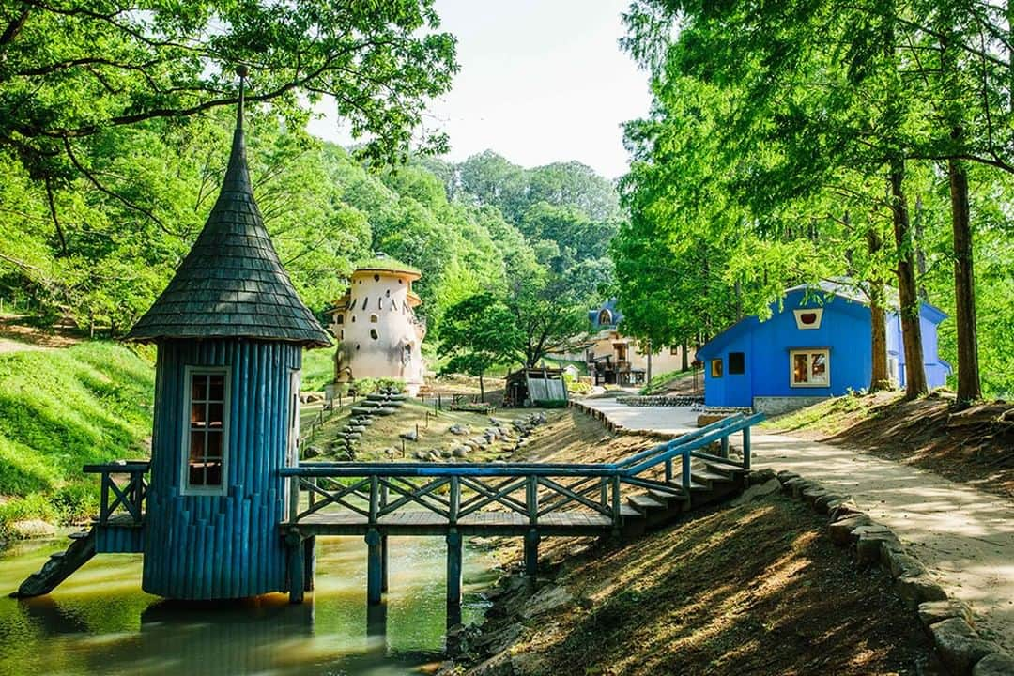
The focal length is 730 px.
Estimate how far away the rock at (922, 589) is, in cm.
492.2
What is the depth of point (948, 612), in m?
4.56
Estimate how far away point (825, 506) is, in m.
7.81
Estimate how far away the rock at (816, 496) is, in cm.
823.4
